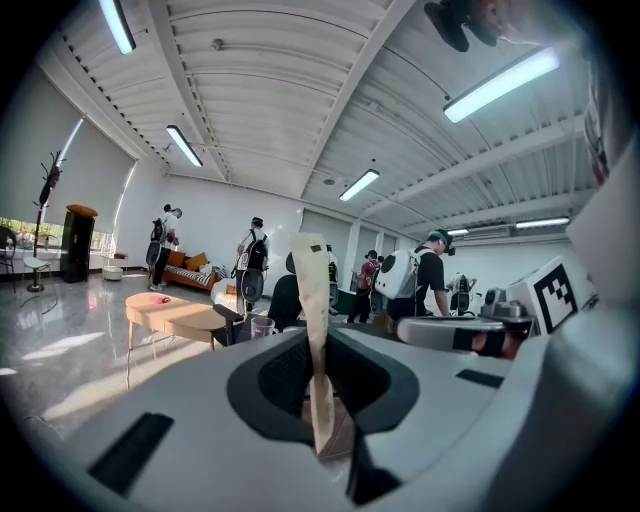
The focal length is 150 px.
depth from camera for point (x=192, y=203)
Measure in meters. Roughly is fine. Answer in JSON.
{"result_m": 3.06}

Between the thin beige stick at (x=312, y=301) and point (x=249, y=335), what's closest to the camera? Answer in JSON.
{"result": "thin beige stick at (x=312, y=301)"}

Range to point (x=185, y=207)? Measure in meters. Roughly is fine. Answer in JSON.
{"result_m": 2.99}

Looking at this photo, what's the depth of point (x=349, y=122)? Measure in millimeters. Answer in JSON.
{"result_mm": 1527}

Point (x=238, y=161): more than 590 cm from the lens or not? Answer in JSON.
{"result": false}

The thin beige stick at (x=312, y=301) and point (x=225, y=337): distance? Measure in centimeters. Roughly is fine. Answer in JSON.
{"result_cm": 120}

